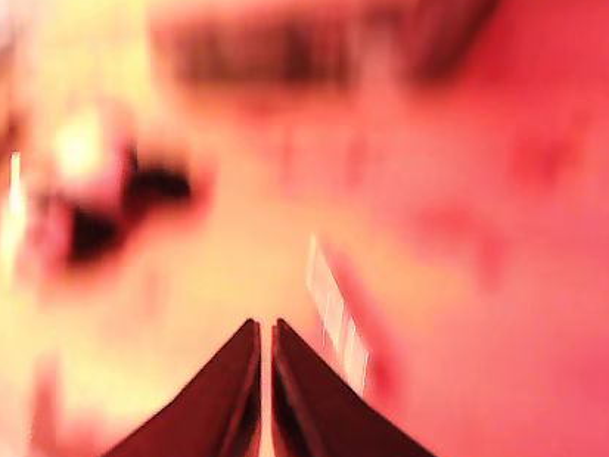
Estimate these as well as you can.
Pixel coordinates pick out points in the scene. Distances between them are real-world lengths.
line length the spot at x=565, y=21 to the spot at x=534, y=428: 32.6cm
greater camera distance (the spot at x=398, y=339, the spot at x=534, y=428): the spot at x=398, y=339
closer one (the spot at x=453, y=198, the spot at x=3, y=328): the spot at x=453, y=198
point-to-point distance the spot at x=453, y=198–the spot at x=496, y=372: 12.8cm
depth of the spot at x=496, y=372: 35.4cm
the spot at x=398, y=339 → the spot at x=3, y=328 length: 33.8cm
the spot at x=565, y=21 depth: 51.9cm
